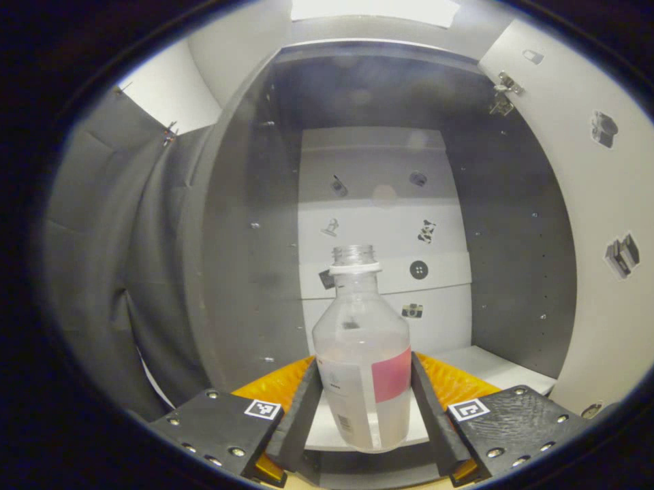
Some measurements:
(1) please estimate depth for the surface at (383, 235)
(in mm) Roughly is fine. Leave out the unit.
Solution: 450
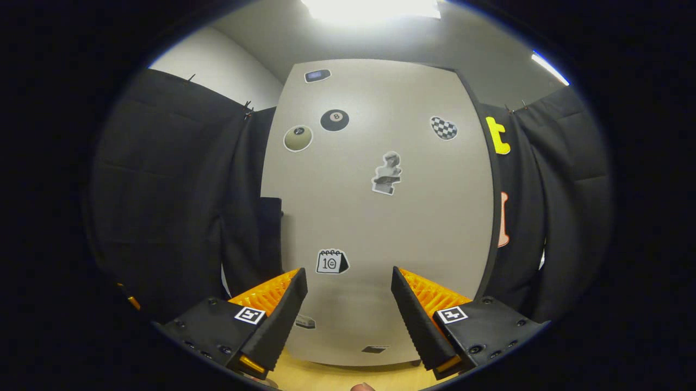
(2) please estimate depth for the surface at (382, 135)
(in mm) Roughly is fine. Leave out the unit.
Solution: 200
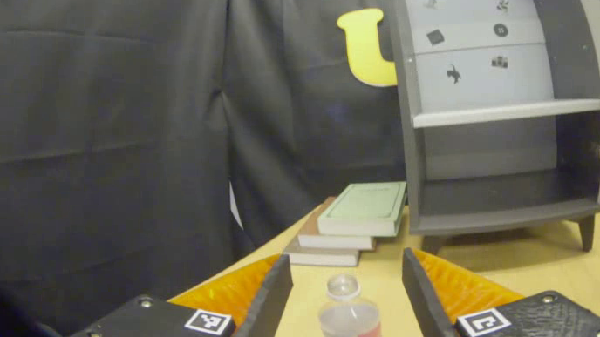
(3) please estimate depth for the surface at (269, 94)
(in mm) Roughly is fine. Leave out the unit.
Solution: 1041
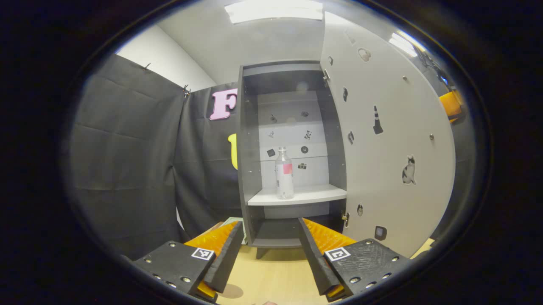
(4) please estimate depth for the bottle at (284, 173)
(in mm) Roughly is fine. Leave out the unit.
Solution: 476
